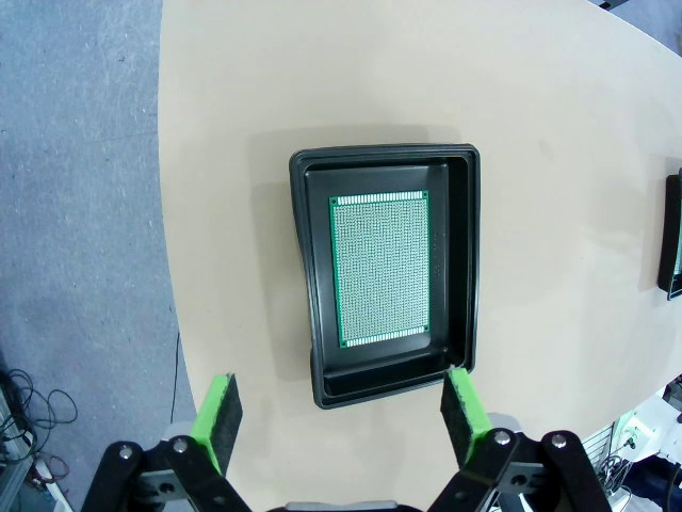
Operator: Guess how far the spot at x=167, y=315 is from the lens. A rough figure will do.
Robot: 112 cm
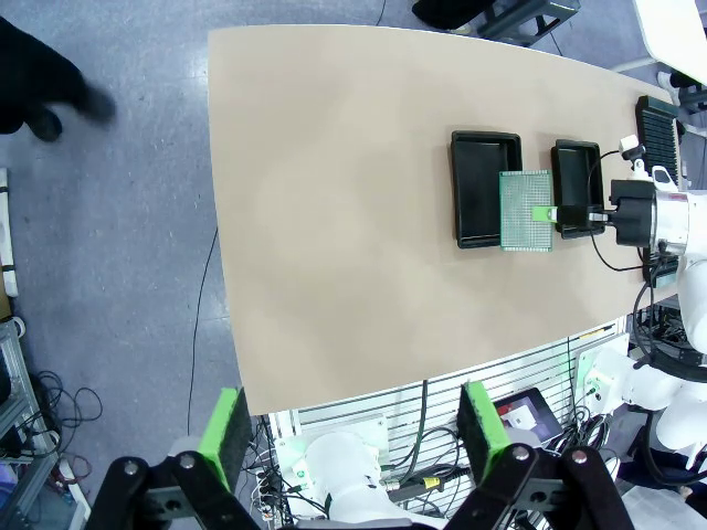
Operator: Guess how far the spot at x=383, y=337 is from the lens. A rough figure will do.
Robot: 63 cm
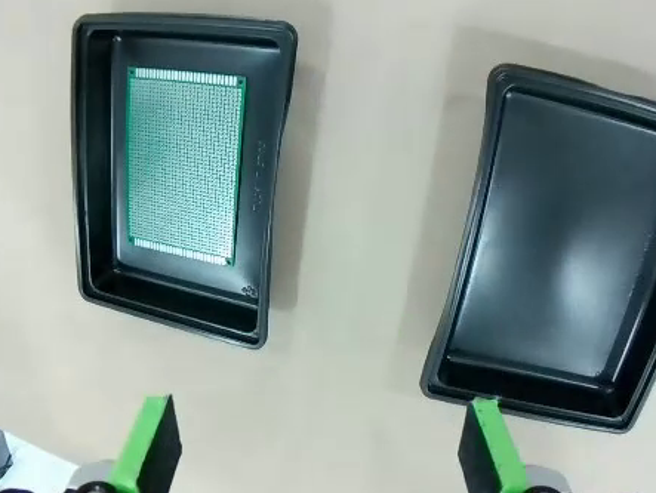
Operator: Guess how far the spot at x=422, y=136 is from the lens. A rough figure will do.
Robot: 28 cm
